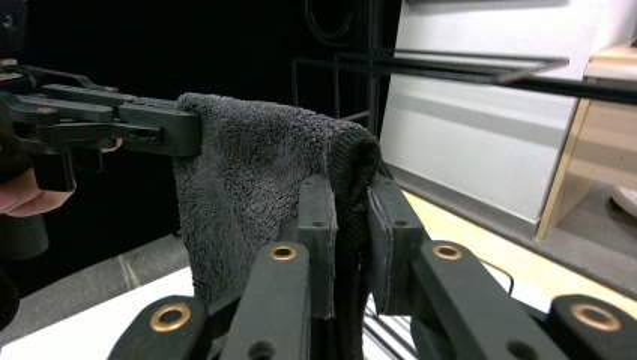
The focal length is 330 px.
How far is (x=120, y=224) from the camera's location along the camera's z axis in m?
1.269

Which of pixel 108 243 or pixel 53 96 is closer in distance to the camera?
pixel 53 96

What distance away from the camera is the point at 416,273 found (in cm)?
7.2

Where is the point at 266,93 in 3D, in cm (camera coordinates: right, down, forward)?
(-21.5, -36.1, 137.0)

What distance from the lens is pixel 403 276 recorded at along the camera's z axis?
3.14 inches

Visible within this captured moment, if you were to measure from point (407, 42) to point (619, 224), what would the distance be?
49.15 inches

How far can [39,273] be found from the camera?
117.0 cm

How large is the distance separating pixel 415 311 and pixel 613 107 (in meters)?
1.398

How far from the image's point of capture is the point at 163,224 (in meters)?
1.376

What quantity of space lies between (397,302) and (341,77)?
155.9 cm

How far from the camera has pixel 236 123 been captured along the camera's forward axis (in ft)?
0.521

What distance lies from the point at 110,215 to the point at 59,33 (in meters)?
0.639

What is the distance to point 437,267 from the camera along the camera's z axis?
2.55 inches

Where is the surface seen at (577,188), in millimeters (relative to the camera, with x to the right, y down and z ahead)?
(1163, 38, 1449)

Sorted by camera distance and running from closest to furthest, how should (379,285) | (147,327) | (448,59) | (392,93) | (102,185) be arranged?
(147,327) → (379,285) → (102,185) → (448,59) → (392,93)

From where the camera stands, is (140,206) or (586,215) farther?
(586,215)

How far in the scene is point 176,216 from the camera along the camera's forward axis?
54.95 inches

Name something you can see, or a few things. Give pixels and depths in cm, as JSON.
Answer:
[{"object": "fabric", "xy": [257, 180], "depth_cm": 14.8}]
